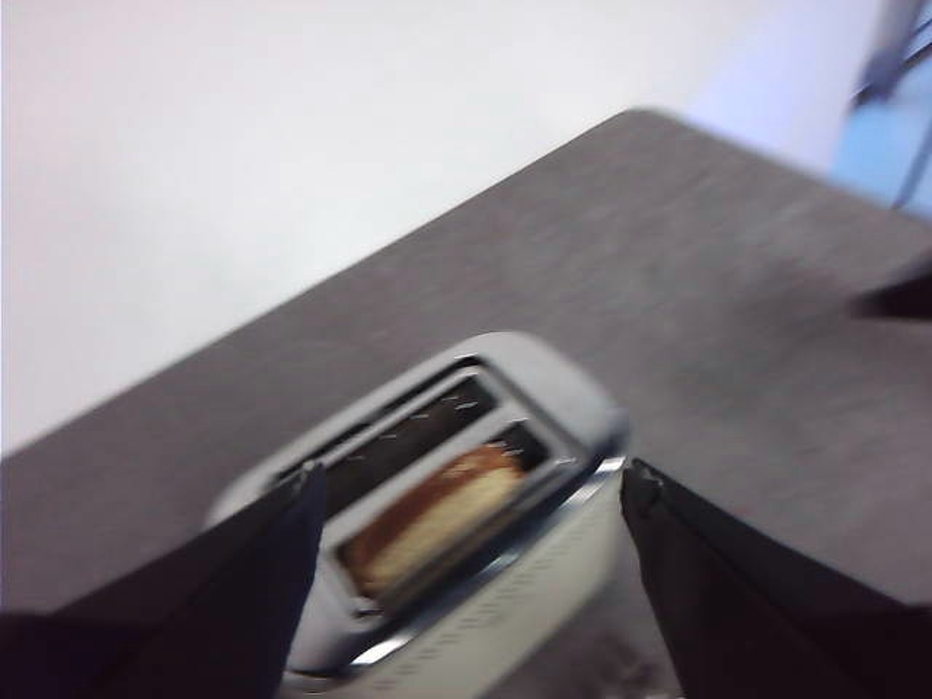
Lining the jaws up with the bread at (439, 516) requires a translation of 2.3 cm left and 15.8 cm down.
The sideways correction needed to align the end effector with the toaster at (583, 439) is 6.8 cm right.
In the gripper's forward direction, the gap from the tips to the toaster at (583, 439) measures 26.1 cm.
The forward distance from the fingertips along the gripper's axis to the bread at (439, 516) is 21.8 cm.
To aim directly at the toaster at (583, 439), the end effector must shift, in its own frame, down.
